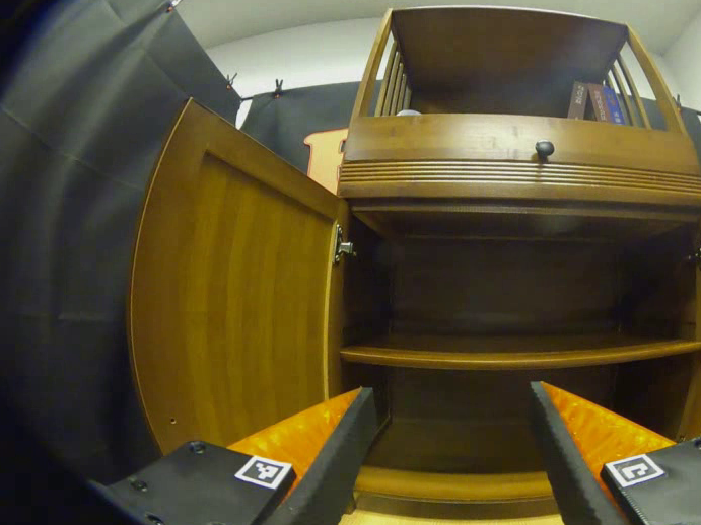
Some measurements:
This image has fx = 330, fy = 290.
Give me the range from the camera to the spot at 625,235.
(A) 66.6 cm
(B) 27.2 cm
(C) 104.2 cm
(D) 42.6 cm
(D)

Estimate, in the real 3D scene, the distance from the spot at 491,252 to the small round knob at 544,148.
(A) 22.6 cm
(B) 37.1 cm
(B)

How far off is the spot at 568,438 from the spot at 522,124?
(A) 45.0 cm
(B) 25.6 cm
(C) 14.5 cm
(A)

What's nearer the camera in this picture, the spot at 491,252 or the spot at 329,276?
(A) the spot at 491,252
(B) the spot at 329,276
(B)

